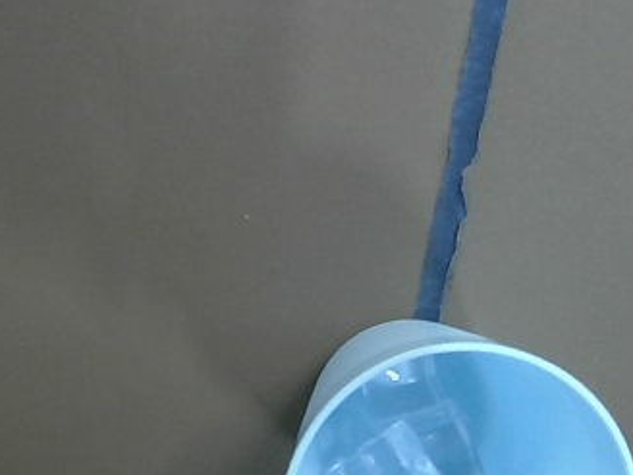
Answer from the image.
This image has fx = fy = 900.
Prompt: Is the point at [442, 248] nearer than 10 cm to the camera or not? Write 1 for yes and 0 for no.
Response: 0

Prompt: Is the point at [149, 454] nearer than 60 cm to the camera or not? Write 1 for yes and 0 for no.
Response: 1

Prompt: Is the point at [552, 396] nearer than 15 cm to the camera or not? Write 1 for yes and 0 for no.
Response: 0

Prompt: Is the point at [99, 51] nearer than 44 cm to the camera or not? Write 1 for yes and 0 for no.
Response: 1

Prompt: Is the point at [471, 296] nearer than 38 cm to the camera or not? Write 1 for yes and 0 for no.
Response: 1

